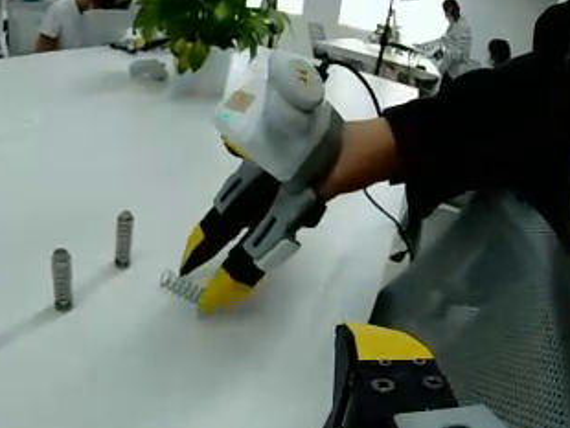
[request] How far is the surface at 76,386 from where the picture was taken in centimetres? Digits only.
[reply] 22.1
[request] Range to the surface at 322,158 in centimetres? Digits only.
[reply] 26.5
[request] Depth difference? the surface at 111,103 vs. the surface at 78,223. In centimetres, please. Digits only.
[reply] 34.8
